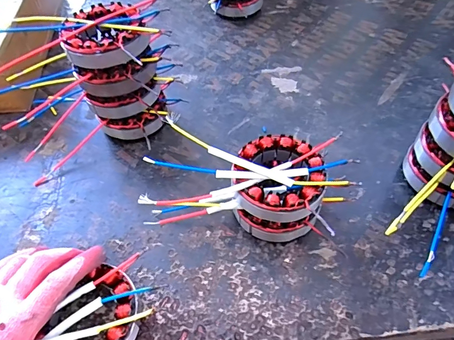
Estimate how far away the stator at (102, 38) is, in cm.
37.1
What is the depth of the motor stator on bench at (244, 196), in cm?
35.5
